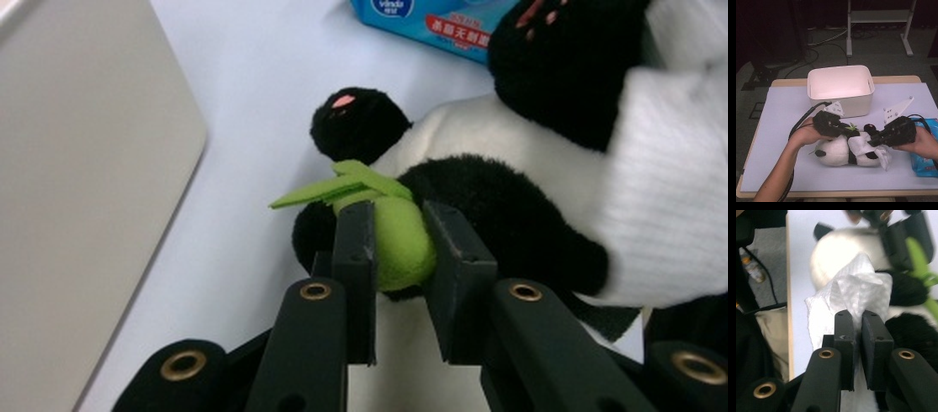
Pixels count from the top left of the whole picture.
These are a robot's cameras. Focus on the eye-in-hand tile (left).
Need to know the nearer one: pixel x=45, y=180 or the green bamboo sprig at pixel x=390, y=227. Answer: green bamboo sprig at pixel x=390, y=227
Need to know the nearer one: pixel x=50, y=31 or pixel x=77, y=216. Answer: pixel x=50, y=31
Need to know the nearer one: pixel x=701, y=56 or pixel x=533, y=224. Answer: pixel x=701, y=56
Need to know the nearer one: pixel x=328, y=173 or pixel x=467, y=250. Answer: pixel x=467, y=250
distance the green bamboo sprig at pixel x=390, y=227 and pixel x=533, y=224
Report lengths in inches. Just the number. Answer: 2.0
